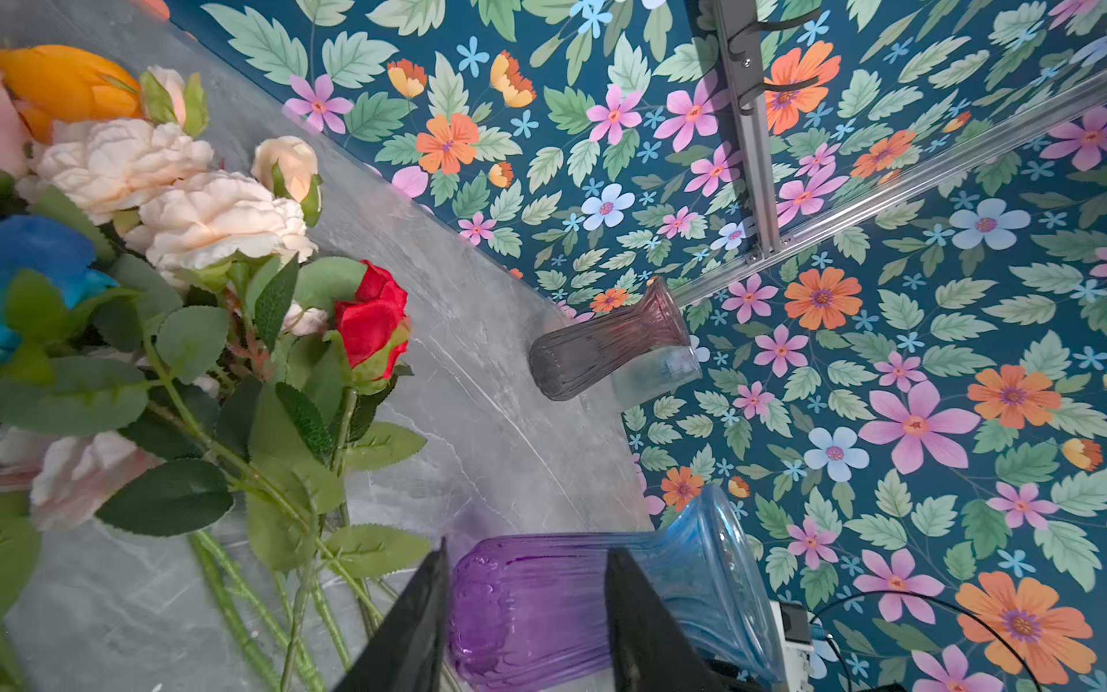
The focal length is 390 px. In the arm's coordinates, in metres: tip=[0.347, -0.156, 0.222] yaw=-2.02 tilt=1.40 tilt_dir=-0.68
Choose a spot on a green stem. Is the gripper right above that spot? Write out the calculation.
Green stem: pixel (213, 578)
Going straight down, the gripper lands at: (170, 679)
Gap right in the picture ≈ -0.004 m
Gap up in the picture ≈ 0.039 m
Picture right, in the arm's axes = (cos(yaw), sin(yaw)) = (cos(-2.02), sin(-2.02)) = (-0.434, -0.901)
Picture up, in the arm's axes = (-sin(yaw), cos(yaw)) = (0.901, -0.434)
Move = gap right * picture right + gap up * picture up = -0.004 * (-0.434, -0.901) + 0.039 * (0.901, -0.434) = (0.037, -0.013) m
Goal = tip + move = (0.347, -0.156) + (0.037, -0.013) = (0.384, -0.169) m
Length of the move = sqrt(0.037^2 + (-0.013)^2) = 0.039 m
Lined up (within 0.02 m)? 0.039 >= 0.02, so no
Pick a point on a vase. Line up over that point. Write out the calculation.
Vase: pixel (559, 613)
Going straight down, the gripper lands at: (170, 679)
Gap right in the picture ≈ 0.199 m
Gap up in the picture ≈ 0.052 m
Picture right, in the arm's axes = (cos(yaw), sin(yaw)) = (cos(-2.02), sin(-2.02)) = (-0.434, -0.901)
Picture up, in the arm's axes = (-sin(yaw), cos(yaw)) = (0.901, -0.434)
Move = gap right * picture right + gap up * picture up = 0.199 * (-0.434, -0.901) + 0.052 * (0.901, -0.434) = (-0.040, -0.202) m
Goal = tip + move = (0.347, -0.156) + (-0.040, -0.202) = (0.307, -0.358) m
Length of the move = sqrt((-0.040)^2 + (-0.202)^2) = 0.206 m
Already lined up (within 0.02 m)? 0.206 >= 0.02, so no
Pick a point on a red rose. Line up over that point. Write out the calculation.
Red rose: pixel (375, 323)
Going straight down, the gripper lands at: (170, 679)
Gap right in the picture ≈ -0.007 m (measured parallel to the ground, though from here the point appears right of the landing spot)
Gap up in the picture ≈ 0.176 m
Picture right, in the arm's axes = (cos(yaw), sin(yaw)) = (cos(-2.02), sin(-2.02)) = (-0.434, -0.901)
Picture up, in the arm's axes = (-sin(yaw), cos(yaw)) = (0.901, -0.434)
Move = gap right * picture right + gap up * picture up = -0.007 * (-0.434, -0.901) + 0.176 * (0.901, -0.434) = (0.162, -0.070) m
Goal = tip + move = (0.347, -0.156) + (0.162, -0.070) = (0.509, -0.226) m
Length of the move = sqrt(0.162^2 + (-0.070)^2) = 0.176 m
Already lined up (within 0.02 m)? 0.176 >= 0.02, so no
